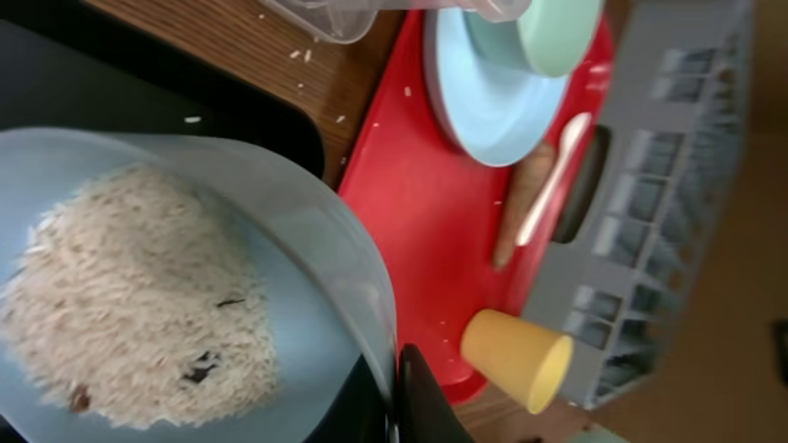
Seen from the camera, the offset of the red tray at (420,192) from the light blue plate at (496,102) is 2.4 in left, 2.9 in down and 1.0 in back.
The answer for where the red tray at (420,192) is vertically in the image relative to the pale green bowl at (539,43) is down.
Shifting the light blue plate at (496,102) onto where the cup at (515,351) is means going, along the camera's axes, 1.0 in right, 8.2 in down and 1.5 in forward.
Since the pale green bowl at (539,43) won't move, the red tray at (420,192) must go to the right in the image to meet it.
